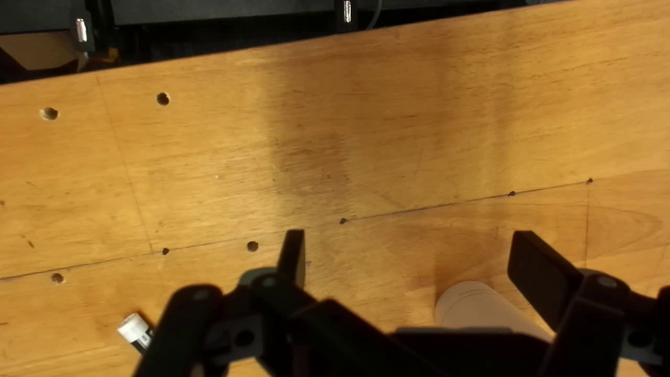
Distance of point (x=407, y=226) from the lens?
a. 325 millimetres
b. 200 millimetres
a
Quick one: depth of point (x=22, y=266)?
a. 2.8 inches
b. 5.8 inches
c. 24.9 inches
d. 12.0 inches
d
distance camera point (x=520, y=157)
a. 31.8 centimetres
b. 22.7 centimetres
a
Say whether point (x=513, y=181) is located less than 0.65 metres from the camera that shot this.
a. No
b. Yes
b
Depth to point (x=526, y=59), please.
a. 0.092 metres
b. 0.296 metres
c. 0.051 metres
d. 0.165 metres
b
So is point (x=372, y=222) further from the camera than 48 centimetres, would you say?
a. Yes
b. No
b
